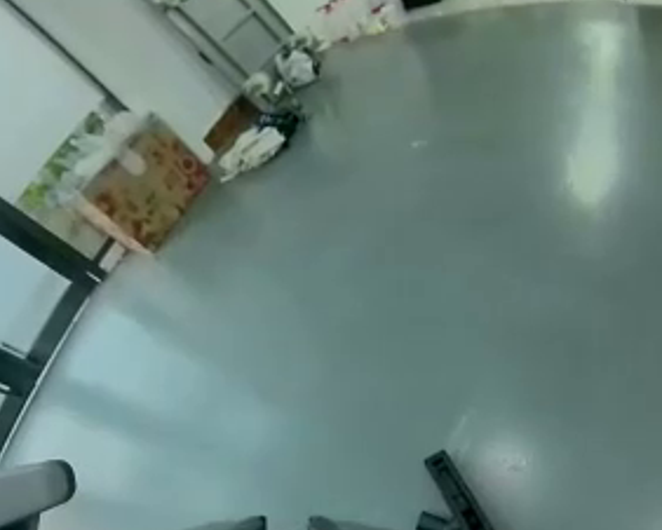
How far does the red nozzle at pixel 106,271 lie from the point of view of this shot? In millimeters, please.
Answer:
I can't find the red nozzle in this picture.
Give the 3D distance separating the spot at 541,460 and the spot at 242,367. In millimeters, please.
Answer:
approximately 765 millimeters
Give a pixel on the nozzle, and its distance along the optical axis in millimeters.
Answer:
461,503, 493 millimeters
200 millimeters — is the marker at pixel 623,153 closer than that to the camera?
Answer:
I can't answer that: there isn't a marker in the photo.
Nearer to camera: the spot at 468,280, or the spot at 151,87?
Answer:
the spot at 468,280
